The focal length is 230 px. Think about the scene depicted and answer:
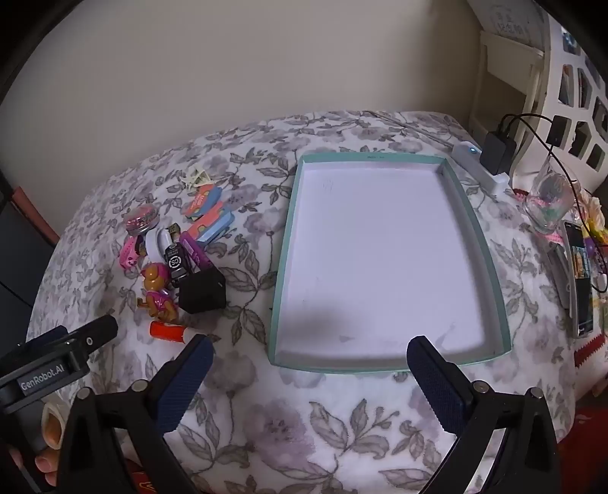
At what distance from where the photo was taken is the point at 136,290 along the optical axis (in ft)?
0.93

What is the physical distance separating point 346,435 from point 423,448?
0.08 metres

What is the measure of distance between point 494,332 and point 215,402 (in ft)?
0.97

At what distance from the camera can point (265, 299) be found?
0.816 ft

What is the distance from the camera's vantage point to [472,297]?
209 millimetres

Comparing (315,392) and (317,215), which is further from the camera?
(317,215)

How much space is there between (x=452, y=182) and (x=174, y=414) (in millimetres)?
381

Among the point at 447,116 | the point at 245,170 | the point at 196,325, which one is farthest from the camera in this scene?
the point at 447,116

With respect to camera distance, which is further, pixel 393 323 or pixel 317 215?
pixel 317 215

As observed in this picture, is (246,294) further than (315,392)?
Yes

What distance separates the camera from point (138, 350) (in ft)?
0.77

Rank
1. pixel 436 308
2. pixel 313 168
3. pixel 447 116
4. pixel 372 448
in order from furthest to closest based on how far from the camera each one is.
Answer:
pixel 447 116 → pixel 313 168 → pixel 436 308 → pixel 372 448

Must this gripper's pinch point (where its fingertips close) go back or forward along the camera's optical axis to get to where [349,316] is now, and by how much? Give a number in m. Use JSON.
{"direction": "forward", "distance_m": 0.095}

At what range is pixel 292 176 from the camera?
0.35m

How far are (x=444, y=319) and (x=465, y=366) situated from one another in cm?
5.5

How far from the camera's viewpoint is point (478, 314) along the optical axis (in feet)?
0.65

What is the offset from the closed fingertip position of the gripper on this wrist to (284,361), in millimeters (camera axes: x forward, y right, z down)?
(81, -24, 53)

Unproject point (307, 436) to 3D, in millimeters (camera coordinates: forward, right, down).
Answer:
(170, -1, 151)

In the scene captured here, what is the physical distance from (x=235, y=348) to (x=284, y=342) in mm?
53

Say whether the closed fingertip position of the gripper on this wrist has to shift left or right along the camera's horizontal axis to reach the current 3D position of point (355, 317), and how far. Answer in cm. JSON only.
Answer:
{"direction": "right", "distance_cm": 4.5}

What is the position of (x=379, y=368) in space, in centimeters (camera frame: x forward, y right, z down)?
(19.3, 6.4, 9.2)

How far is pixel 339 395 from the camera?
0.615 feet

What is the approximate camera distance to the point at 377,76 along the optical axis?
0.40m

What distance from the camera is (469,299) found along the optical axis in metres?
0.21

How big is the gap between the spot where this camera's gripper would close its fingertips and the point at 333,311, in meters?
0.10

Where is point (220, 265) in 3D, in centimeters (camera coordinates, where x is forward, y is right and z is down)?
(28.1, -11.0, -0.3)

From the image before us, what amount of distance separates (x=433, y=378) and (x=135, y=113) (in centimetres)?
82.5
